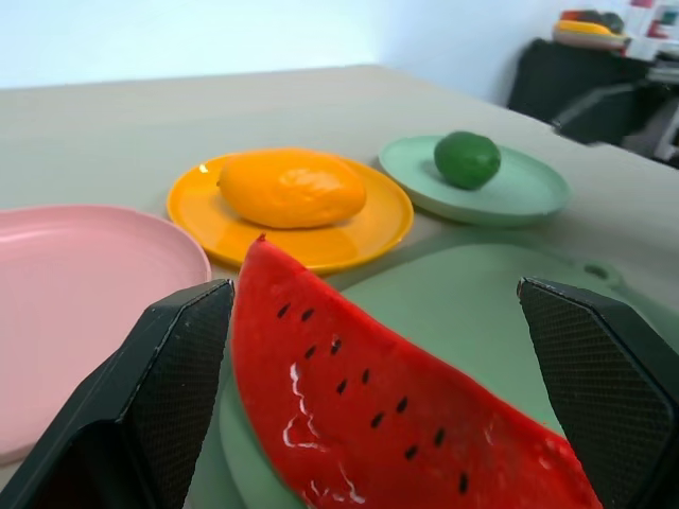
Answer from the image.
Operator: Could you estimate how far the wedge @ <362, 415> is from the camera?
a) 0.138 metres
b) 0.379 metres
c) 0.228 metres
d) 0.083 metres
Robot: a) 0.138 metres
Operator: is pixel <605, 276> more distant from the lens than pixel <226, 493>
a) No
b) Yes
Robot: b) Yes
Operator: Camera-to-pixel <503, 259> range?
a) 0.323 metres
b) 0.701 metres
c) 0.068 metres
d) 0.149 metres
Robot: a) 0.323 metres
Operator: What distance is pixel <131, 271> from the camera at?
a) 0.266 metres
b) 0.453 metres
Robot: a) 0.266 metres
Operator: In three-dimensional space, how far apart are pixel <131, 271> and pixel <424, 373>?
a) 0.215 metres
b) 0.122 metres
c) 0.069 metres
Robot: a) 0.215 metres
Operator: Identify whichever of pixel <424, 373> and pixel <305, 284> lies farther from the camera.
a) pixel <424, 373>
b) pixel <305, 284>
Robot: b) pixel <305, 284>
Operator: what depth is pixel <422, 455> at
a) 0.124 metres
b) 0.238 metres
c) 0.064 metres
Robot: a) 0.124 metres
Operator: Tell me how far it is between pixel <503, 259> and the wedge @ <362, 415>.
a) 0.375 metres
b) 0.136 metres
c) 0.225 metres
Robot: c) 0.225 metres
